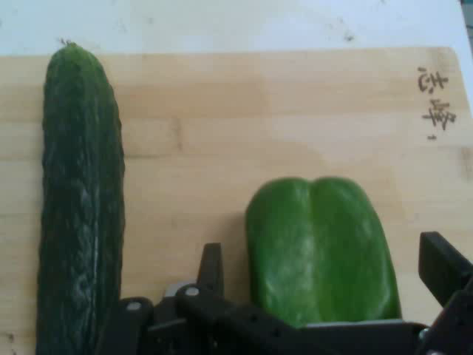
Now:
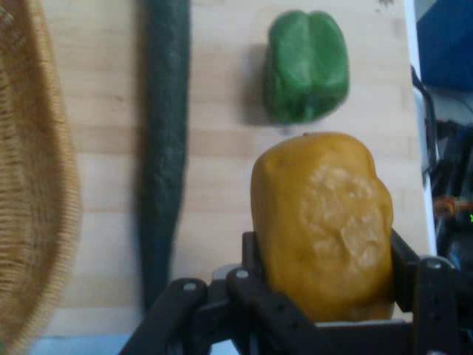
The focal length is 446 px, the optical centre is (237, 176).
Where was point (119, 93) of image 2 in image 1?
[10, 327]
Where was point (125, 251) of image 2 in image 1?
out of view
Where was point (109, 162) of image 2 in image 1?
out of view
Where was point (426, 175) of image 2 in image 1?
out of view
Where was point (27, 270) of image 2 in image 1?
out of view
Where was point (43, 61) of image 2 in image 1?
out of view
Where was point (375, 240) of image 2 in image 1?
out of view
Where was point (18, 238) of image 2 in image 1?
out of view
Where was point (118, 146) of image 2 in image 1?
out of view
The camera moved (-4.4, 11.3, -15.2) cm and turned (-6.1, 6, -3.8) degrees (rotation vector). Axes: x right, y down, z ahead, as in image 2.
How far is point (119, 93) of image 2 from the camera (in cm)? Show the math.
In image 1: (10, 327)
Lens distortion: small
Corrected for the turn = (10, 327) rotated by (6.1, -6, 3.8) degrees = (-53, 266)
Parallax in y = 266 - 93 = 173 px
Pixels from centre = 266 - 176 = 90 px
Depth = (focal length * move down - pixels from centre * move ahead) / parallax = (446 * 11.3 - 90 * (-15.2)) / 173 = (5039.8 - (-1368)) / 173 = 6407.8 / 173 = 37.0 cm
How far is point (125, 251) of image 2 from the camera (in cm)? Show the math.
In image 1: out of view, so can't triangulate
Estimated depth ≈ 34.7 cm
